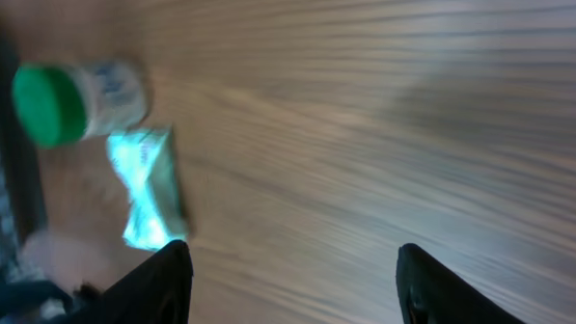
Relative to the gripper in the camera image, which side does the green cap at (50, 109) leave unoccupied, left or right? right
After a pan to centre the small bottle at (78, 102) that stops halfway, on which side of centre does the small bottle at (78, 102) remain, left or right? left
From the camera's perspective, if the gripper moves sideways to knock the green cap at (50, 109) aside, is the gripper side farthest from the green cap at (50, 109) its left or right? right
